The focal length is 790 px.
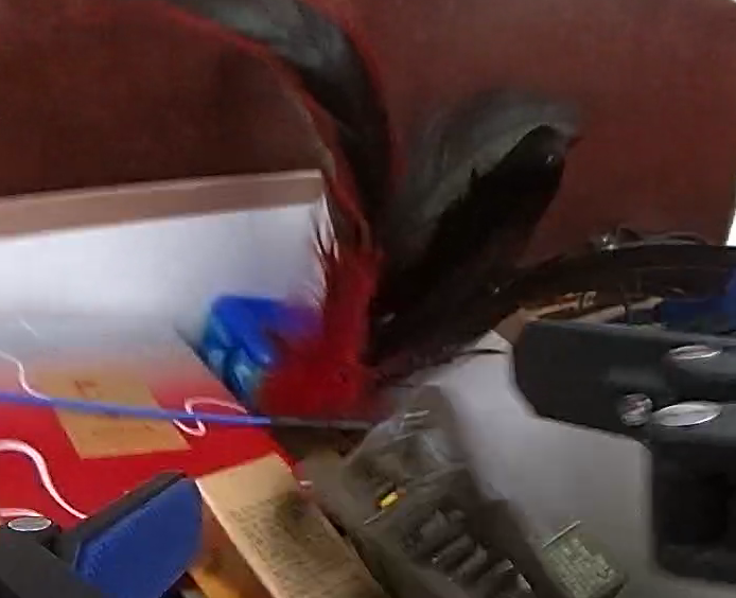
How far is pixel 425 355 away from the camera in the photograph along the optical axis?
0.891 ft

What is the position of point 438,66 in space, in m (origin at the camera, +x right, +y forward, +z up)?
(0.034, 0.381, 0.115)

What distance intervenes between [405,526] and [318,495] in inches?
0.99

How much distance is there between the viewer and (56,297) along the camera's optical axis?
30.3 centimetres

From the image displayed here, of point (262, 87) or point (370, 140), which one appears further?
point (262, 87)

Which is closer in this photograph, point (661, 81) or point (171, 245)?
point (171, 245)

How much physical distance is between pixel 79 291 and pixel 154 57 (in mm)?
98

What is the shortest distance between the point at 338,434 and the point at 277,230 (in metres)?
0.109

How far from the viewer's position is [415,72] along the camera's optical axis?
14.74 inches

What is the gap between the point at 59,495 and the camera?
206mm

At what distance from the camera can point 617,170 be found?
19.78 inches

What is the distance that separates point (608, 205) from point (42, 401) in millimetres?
390

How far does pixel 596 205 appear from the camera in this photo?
0.503 meters

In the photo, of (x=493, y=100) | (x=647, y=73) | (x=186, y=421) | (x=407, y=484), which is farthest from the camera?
(x=647, y=73)

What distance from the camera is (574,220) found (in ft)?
1.630

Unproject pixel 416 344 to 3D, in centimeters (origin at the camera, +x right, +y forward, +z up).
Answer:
(1.6, 26.6, -1.5)

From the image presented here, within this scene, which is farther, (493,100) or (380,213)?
(493,100)

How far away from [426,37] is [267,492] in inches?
9.86

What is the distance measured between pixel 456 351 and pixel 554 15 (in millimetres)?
230

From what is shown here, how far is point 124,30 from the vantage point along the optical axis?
284 mm

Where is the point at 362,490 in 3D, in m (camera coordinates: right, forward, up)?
(-0.002, 0.195, -0.048)

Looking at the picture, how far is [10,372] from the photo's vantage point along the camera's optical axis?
0.256 metres

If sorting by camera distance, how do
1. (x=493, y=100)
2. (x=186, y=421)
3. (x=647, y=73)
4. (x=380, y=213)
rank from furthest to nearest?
(x=647, y=73)
(x=493, y=100)
(x=186, y=421)
(x=380, y=213)
